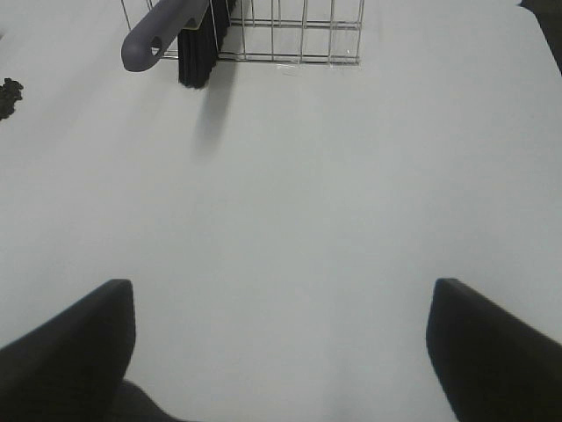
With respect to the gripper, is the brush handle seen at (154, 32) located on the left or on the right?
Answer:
left
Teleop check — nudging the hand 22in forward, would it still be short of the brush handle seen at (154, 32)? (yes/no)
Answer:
no
